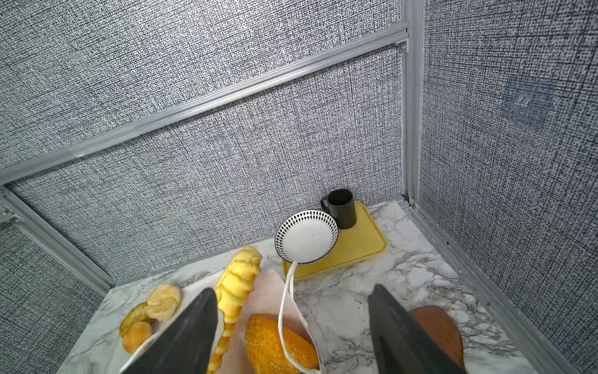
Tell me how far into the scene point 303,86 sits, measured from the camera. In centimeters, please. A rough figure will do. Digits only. 57
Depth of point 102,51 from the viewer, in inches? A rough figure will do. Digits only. 19
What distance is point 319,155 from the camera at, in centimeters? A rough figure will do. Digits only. 68
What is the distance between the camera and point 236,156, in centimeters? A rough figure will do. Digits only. 66
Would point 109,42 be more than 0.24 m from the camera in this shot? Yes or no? yes
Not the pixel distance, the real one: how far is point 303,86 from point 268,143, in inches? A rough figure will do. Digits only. 7
